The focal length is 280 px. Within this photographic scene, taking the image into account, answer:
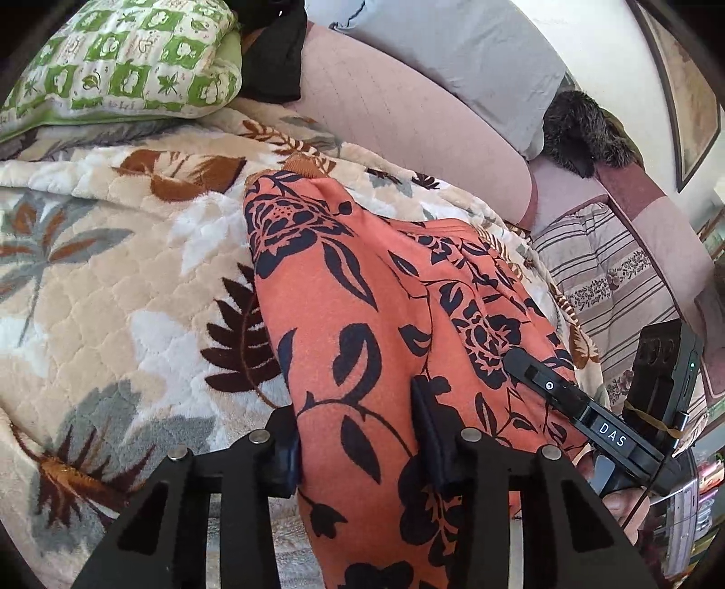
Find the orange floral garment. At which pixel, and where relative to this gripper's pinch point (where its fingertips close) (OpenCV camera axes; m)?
(345, 317), offset (-0.005, -0.033, -0.036)

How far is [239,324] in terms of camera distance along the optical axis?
0.169 meters

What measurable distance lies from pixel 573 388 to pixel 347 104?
1.453ft

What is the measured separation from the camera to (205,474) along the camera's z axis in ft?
0.204

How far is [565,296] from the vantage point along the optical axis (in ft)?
1.889

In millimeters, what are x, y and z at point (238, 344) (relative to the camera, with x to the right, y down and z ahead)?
(-77, 21, 162)

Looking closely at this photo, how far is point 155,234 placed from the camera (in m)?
0.161

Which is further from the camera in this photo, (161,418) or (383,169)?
(383,169)

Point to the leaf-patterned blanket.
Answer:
(113, 290)

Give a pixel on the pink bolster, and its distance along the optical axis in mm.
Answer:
(408, 118), 381 mm

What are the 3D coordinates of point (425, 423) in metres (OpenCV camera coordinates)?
(0.021, 0.037, 0.084)

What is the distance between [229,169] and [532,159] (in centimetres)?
91.1

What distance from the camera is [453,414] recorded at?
3.50 inches

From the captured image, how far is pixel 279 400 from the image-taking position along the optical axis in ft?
0.519

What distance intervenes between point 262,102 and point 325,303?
0.364 meters

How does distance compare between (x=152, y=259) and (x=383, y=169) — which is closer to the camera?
(x=152, y=259)

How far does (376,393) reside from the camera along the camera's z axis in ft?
0.271

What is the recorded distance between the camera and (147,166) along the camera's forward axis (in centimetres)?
16.8

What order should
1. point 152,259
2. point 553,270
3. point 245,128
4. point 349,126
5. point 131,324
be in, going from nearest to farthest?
point 131,324, point 152,259, point 245,128, point 349,126, point 553,270

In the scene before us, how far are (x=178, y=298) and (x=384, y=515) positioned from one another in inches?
6.58
